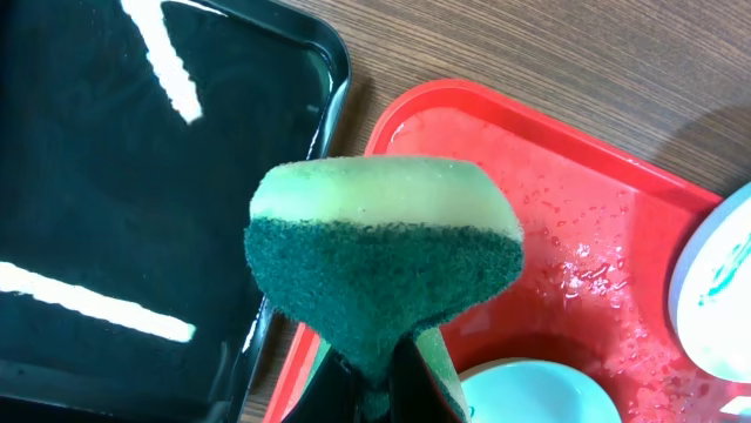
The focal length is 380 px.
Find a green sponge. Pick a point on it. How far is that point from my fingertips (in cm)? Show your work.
Where the fingertips would meet: pixel (372, 347), depth ≈ 9.5 cm
Green sponge: pixel (388, 257), depth ≈ 7.0 cm
Forward = object depth - fingertip depth = 7.0 - 9.5 = -2.5 cm
Right of the fingertips ≈ 0.3 cm
Down from the fingertips ≈ -2.5 cm
Distance = √(forward² + right² + down²) = √((-2.5)² + 0.3² + (-2.5)²) = 3.5 cm
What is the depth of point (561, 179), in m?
0.251
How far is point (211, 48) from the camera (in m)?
0.207
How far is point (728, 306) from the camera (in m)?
0.287
